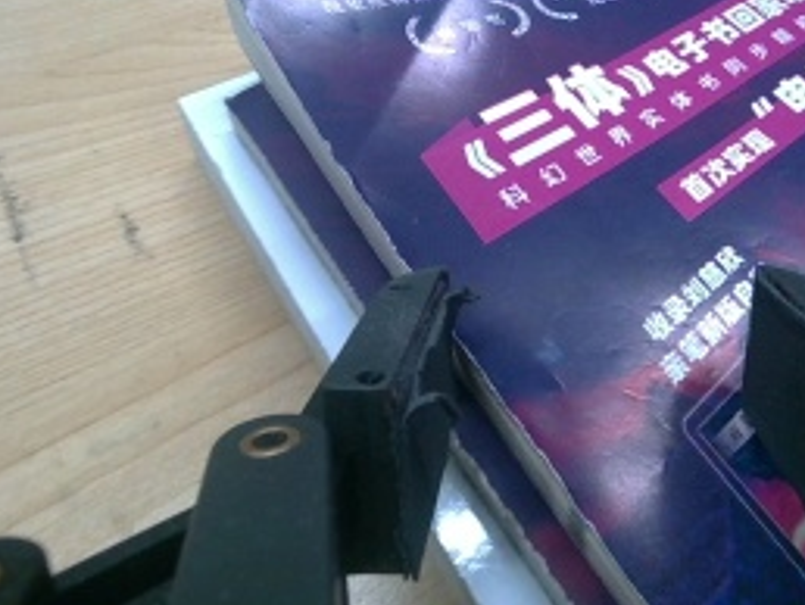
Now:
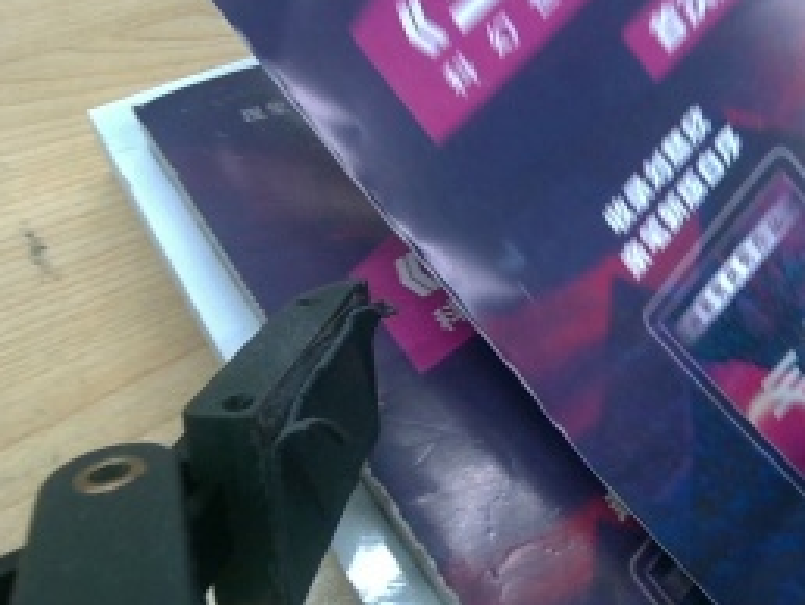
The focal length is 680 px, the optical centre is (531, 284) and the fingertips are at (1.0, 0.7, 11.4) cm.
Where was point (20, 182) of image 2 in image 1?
[113, 167]
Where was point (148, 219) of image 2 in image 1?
[238, 203]
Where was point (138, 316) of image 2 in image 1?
[225, 294]
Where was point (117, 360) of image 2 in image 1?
[207, 334]
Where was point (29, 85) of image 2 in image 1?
[117, 76]
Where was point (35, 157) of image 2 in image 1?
[125, 144]
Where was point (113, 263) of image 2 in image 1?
[199, 244]
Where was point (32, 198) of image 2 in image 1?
[124, 182]
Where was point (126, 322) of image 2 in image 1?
[213, 300]
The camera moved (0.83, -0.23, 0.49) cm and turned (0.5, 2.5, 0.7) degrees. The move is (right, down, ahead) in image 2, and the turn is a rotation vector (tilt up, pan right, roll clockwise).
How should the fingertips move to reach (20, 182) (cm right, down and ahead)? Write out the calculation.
In image 1: (113, 167)
Lens distortion: small
Without the rotation = (113, 167) rotated by (-0.5, -2.5, -0.7) degrees = (70, 175)
Parallax in x = 70 - 20 = 50 px
Pixels from centre = 70 - 531 = -461 px
Depth = (focal length * move right - pixels from centre * move ahead) / parallax = (680 * 0.83 - (-461) * 0.49) / 50 = (564.4 - (-225.89)) / 50 = 790.29 / 50 = 15.8 cm
Right of the camera = (x - centre x) * depth / focal length = (20 - 531) * 15.8 / 680 = -11.9 cm
Down from the camera = (y - centre y) * depth / focal length = (182 - 284) * 15.8 / 680 = -2.4 cm
Offset = (right, down, depth) - fingertips = (-11.9, -2.4, 15.8) - (1.0, 0.7, 11.4) = (-12.9, -3.1, 4.4) cm
If I closed now, would that point be between the fingertips? no
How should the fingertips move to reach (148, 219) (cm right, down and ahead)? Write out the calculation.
In image 1: (238, 203)
Lens distortion: small
Without the rotation = (238, 203) rotated by (-0.5, -2.5, -0.7) degrees = (201, 211)
Parallax in x = 201 - 148 = 53 px
Pixels from centre = 201 - 531 = -330 px
Depth = (focal length * move right - pixels from centre * move ahead) / parallax = (680 * 0.83 - (-330) * 0.49) / 53 = (564.4 - (-161.7)) / 53 = 726.1 / 53 = 13.7 cm
Right of the camera = (x - centre x) * depth / focal length = (148 - 531) * 13.7 / 680 = -7.7 cm
Down from the camera = (y - centre y) * depth / focal length = (219 - 284) * 13.7 / 680 = -1.3 cm
Offset = (right, down, depth) - fingertips = (-7.7, -1.3, 13.7) - (1.0, 0.7, 11.4) = (-8.7, -2.0, 2.3) cm
If I closed now, would that point be between the fingertips? no
